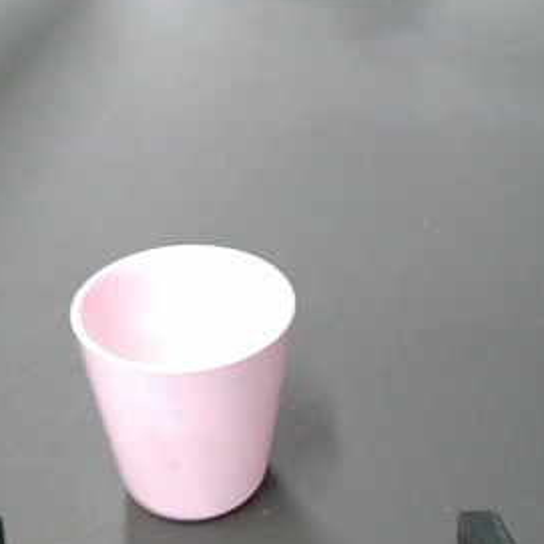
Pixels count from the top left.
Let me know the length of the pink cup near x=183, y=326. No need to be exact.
10 centimeters
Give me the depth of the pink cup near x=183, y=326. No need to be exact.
31 centimeters
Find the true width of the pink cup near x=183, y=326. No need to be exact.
7 centimeters
